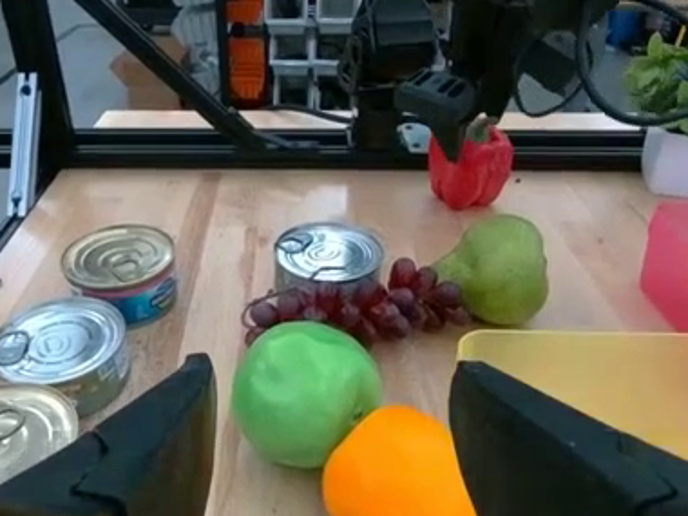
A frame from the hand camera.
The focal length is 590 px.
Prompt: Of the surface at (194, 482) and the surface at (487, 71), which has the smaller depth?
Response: surface at (194, 482)

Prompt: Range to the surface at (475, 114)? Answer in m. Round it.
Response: 0.48

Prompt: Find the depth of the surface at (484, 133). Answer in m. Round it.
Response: 0.57

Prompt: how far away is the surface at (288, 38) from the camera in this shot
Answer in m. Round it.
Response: 2.38

